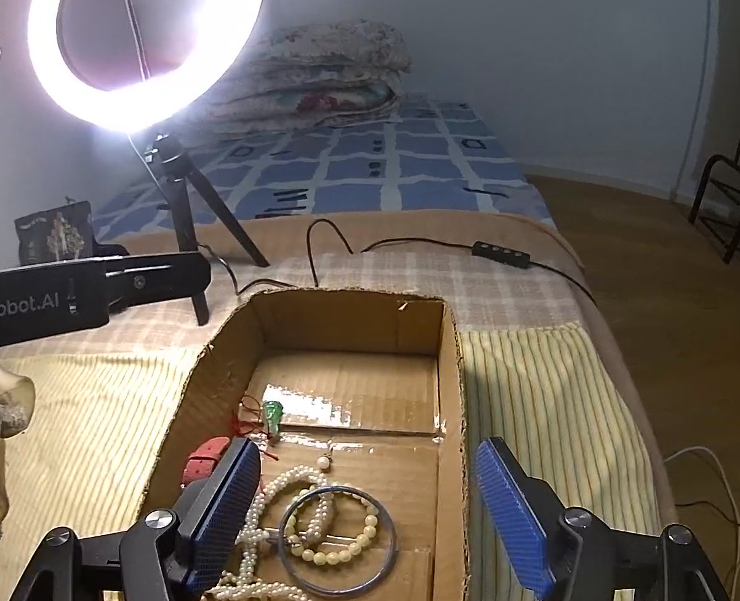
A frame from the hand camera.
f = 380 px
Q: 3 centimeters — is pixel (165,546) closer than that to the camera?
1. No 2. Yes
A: 1
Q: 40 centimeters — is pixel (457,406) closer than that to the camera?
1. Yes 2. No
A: 1
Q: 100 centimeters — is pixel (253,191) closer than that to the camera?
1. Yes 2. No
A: 1
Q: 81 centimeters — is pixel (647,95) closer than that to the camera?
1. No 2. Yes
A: 1
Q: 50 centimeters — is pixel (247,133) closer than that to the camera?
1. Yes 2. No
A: 2
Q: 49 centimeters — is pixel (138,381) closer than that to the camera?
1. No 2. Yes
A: 2
